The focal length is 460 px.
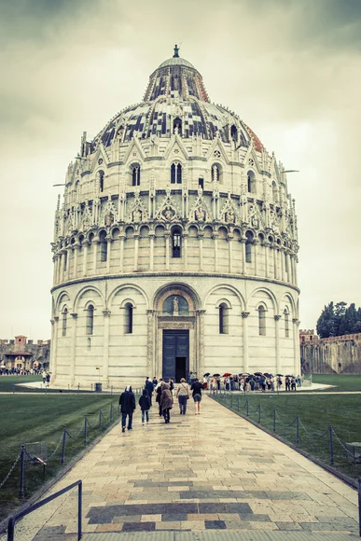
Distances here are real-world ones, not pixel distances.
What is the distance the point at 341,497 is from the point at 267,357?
3800cm

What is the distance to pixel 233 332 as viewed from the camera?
46.0 metres

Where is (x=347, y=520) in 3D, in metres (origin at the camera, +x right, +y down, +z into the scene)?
(3.22, 4.84, 8.95)

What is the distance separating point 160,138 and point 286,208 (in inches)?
681

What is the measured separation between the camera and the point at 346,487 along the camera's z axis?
11.3 metres

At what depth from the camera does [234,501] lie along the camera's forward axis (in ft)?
32.6

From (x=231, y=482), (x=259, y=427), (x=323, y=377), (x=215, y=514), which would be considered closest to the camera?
(x=215, y=514)

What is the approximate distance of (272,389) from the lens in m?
44.4

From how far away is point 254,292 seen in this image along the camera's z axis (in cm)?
4792

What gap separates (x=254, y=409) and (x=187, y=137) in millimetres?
32780

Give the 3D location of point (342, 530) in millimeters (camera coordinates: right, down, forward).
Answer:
(2952, 4723, 8429)

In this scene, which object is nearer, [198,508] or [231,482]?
[198,508]

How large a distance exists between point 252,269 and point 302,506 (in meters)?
39.4

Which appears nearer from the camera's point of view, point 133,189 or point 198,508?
point 198,508

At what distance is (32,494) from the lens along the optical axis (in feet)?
34.6

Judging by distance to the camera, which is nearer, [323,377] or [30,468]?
[30,468]

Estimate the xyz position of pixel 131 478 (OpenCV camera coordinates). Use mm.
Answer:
(-1265, 5311, 11880)

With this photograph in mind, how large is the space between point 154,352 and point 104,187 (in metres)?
18.9

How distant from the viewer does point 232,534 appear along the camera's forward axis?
8084 millimetres

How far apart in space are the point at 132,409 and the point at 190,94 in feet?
171

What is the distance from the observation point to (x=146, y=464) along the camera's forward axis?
13.4 m

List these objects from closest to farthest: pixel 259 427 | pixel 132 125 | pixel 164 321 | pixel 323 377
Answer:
1. pixel 259 427
2. pixel 164 321
3. pixel 132 125
4. pixel 323 377

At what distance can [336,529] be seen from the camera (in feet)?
27.8
